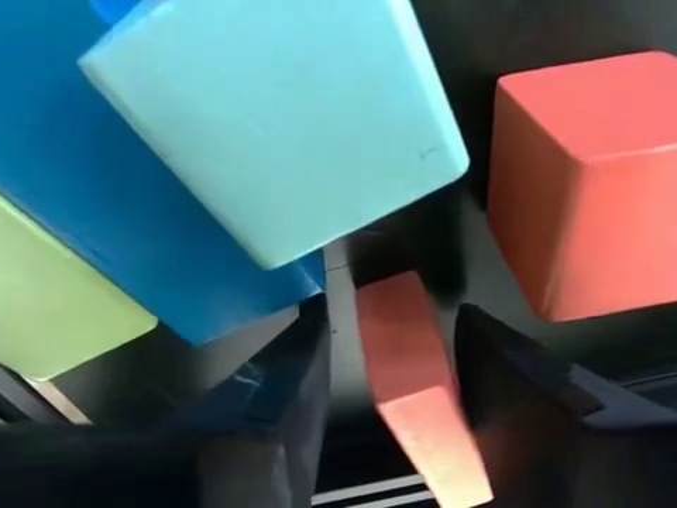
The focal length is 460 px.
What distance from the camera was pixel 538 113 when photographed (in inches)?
2.67

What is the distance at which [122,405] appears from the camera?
12.9 cm

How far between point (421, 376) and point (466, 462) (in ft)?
0.094

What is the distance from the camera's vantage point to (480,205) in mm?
98

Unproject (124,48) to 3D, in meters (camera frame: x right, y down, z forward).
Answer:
(-0.019, -0.018, 0.042)

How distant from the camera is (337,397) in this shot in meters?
0.135

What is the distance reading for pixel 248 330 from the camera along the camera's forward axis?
0.117m

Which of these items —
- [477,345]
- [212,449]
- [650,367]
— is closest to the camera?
[212,449]

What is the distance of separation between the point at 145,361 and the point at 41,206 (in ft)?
0.215

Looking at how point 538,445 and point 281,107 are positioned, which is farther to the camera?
point 538,445

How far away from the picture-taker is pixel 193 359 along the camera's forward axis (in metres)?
0.121

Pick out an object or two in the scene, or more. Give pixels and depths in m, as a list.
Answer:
- red cube (629,177): 0.057 m
- thin red block (404,370): 0.089 m
- light-blue block (270,127): 0.048 m

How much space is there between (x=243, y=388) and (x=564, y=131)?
0.191 feet

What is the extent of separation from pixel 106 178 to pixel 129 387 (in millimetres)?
81

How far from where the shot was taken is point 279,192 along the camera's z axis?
0.053 m

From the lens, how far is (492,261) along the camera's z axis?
0.352 feet

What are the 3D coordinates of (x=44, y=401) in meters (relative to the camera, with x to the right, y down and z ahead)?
(-0.078, 0.039, 0.126)

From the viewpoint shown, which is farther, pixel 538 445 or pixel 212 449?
pixel 538 445
